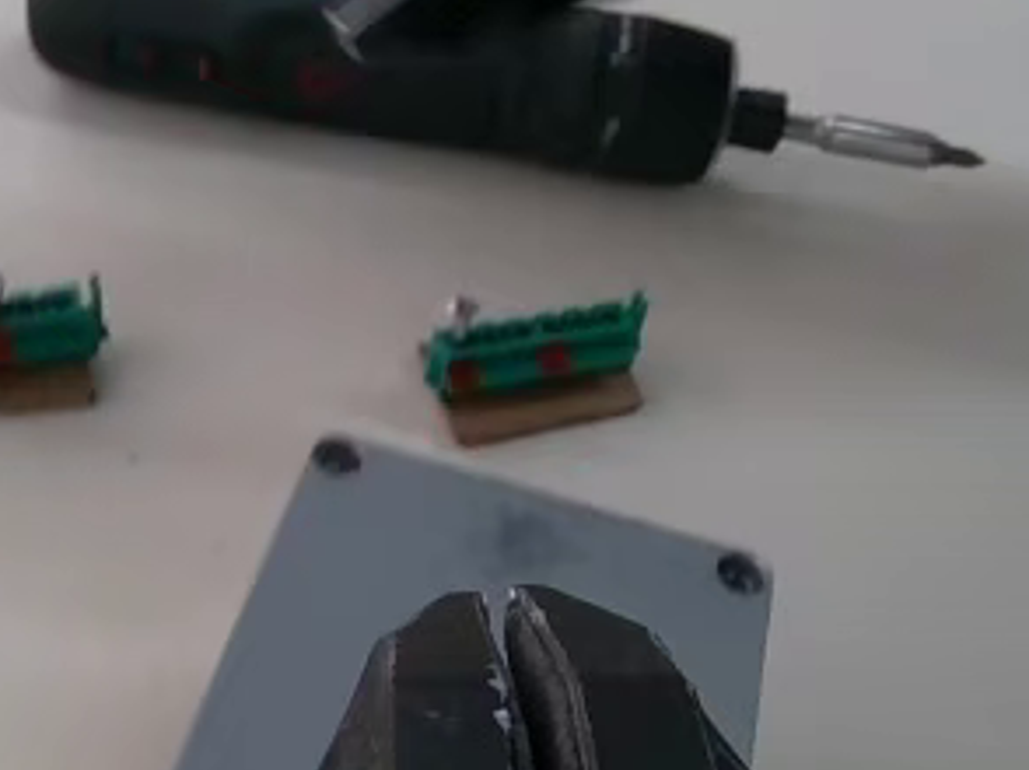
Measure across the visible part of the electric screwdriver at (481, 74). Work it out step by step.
Real size ≈ 22.8 cm
Edge pixels: (31, 5), (961, 148)
Size in pixels = √((961 − 31)² + (148 − 5)²) = 941 px
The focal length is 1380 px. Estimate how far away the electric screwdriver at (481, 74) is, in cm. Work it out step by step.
Depth = focal length × real size ÷ size in pixels = 1380 × 22.8 ÷ 941 = 33.4 cm
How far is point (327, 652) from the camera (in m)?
0.183
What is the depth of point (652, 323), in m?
0.313
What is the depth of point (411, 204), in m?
0.328
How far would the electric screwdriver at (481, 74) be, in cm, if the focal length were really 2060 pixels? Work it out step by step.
Depth = focal length × real size ÷ size in pixels = 2060 × 22.8 ÷ 941 = 49.9 cm
